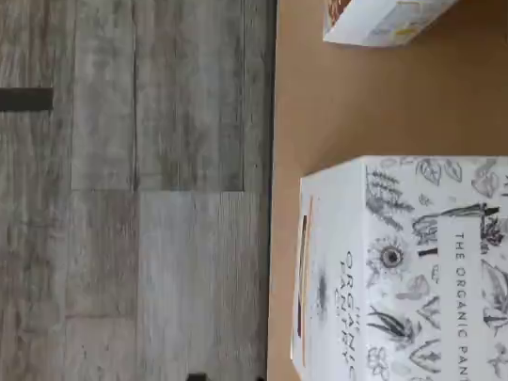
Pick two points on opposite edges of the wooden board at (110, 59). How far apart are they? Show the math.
True size ≈ 4.5 cm
Edges: (75, 59), (132, 59)
Apparent size = 132 - 75 = 57 px
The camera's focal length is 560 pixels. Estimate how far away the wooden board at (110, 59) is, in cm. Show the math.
Distance = focal length × true size / apparent size = 560 × 4.5 / 57 = 44.2 cm
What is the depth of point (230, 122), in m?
0.457
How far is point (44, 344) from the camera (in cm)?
43.8
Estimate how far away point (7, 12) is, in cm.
45.7
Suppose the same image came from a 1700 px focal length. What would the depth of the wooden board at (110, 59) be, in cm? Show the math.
Distance = focal length × true size / apparent size = 1700 × 4.5 / 57 = 134.2 cm
